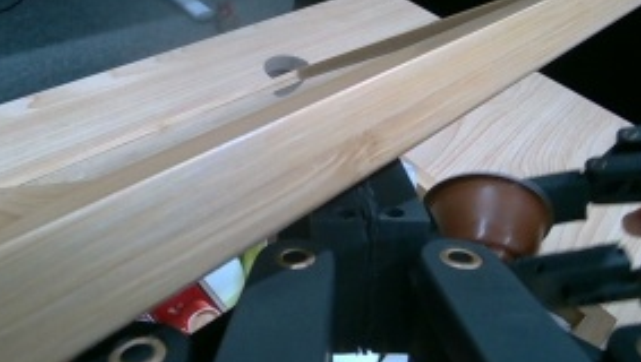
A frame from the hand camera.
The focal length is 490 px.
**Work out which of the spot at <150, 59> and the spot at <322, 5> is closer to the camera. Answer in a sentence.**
The spot at <150, 59> sits closer.

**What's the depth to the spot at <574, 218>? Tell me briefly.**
Close to 0.209 metres.

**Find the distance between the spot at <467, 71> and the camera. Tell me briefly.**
0.090 metres.

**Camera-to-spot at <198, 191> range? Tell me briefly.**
0.061 metres, roughly.

